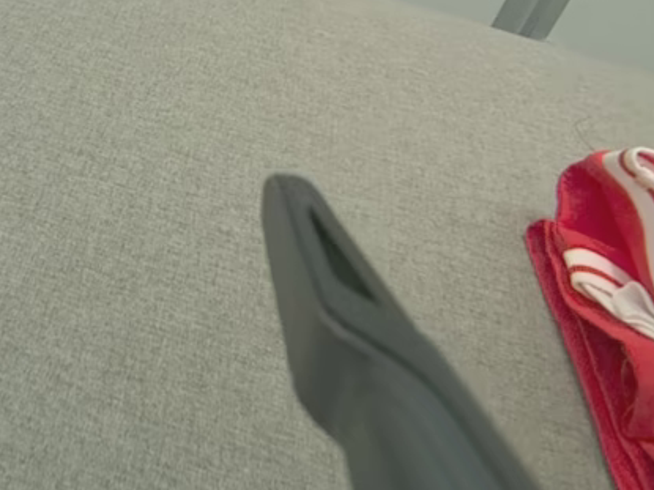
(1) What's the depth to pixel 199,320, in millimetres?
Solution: Approximately 244mm
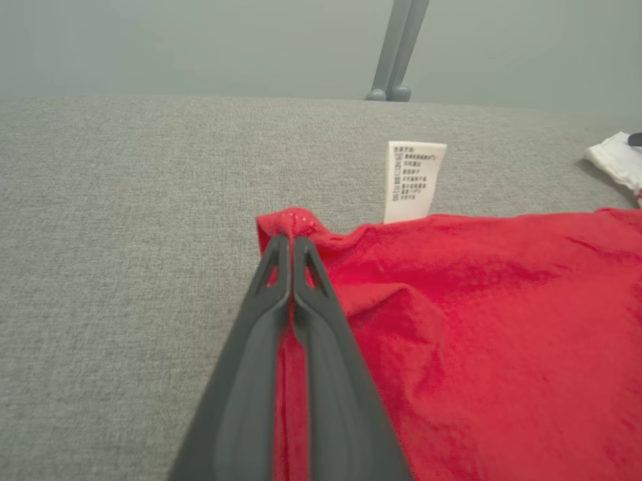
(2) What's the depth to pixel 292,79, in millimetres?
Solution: Approximately 539mm
